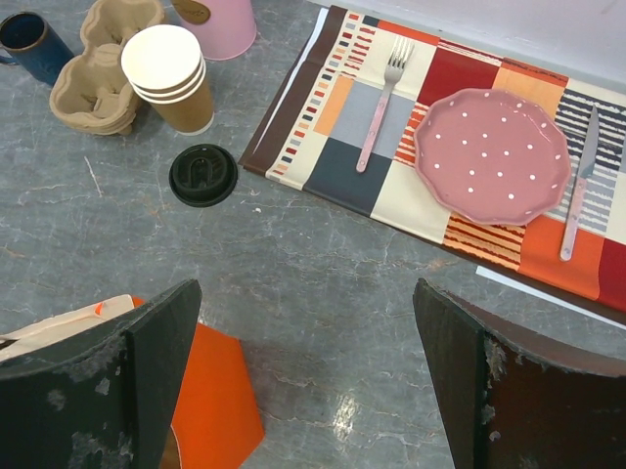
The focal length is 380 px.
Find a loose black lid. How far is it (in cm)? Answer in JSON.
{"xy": [203, 175], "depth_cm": 49.1}
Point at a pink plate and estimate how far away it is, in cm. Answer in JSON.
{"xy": [492, 154], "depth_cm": 49.5}
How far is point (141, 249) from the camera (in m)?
0.479
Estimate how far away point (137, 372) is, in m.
0.096
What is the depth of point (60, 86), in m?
0.483
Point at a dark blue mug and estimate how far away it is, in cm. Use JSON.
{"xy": [24, 39], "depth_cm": 51.3}
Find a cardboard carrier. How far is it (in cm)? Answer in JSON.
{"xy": [103, 68], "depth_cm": 49.9}
